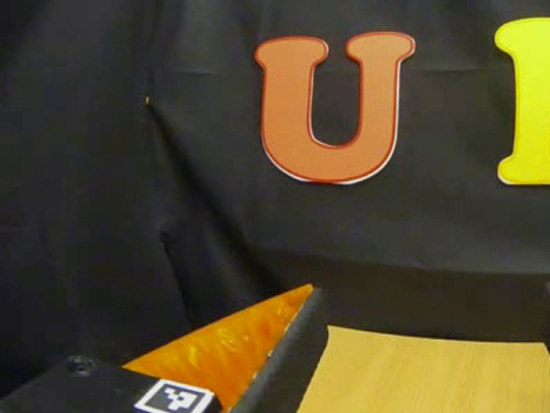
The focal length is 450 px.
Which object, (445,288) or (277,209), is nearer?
(445,288)

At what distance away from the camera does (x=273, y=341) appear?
0.412 feet

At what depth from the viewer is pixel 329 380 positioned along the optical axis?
675 mm

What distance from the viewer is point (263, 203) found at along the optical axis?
0.834 m

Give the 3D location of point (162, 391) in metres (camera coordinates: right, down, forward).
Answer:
(-0.028, 0.047, 0.089)

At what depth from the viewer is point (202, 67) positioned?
831mm

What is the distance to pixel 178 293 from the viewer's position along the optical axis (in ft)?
3.248

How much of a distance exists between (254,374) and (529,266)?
0.624m

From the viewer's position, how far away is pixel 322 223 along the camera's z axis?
0.775m

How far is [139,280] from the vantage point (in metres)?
0.922

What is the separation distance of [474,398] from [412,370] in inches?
4.79

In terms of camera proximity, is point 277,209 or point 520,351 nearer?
point 520,351

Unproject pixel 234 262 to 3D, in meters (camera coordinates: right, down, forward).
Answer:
(-0.088, 0.132, 0.920)

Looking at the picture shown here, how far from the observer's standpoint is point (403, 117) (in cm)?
65.6

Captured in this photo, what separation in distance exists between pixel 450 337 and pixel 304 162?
1.413ft

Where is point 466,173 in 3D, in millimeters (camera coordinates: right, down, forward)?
(286, -51, 622)

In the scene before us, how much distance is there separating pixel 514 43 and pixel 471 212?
30.4 cm

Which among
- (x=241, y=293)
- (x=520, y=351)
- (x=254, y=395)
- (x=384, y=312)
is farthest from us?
(x=241, y=293)

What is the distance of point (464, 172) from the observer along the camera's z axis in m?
0.622

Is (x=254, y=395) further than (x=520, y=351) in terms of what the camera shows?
No

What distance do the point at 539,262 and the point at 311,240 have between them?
39.1 cm

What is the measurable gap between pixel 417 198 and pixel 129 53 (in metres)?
0.655

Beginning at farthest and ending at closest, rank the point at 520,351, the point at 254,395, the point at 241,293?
the point at 241,293 → the point at 520,351 → the point at 254,395
